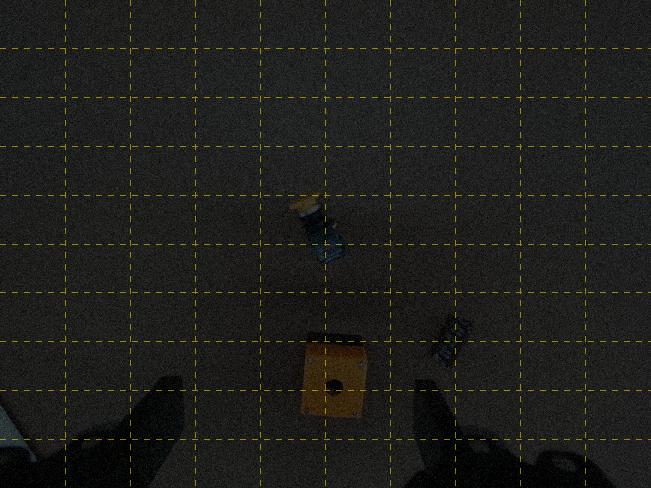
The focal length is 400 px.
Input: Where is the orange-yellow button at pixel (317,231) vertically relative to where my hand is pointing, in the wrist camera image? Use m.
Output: up 0.043 m
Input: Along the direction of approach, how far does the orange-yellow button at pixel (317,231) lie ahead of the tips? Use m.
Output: 0.292 m
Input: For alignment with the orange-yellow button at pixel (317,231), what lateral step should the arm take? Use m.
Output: right 0.002 m
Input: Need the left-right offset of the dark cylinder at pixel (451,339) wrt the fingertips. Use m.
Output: right 0.166 m
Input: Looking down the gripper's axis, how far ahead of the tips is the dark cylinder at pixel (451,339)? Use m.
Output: 0.312 m
